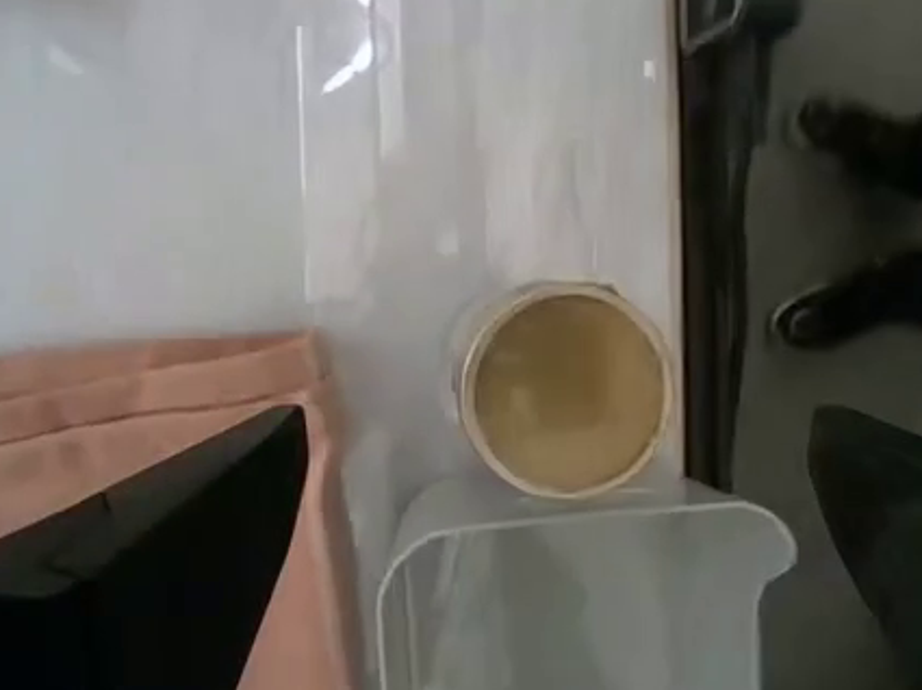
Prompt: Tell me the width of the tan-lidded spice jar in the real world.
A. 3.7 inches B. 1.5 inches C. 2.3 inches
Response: C

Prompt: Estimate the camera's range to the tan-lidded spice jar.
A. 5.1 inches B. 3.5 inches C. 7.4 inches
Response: C

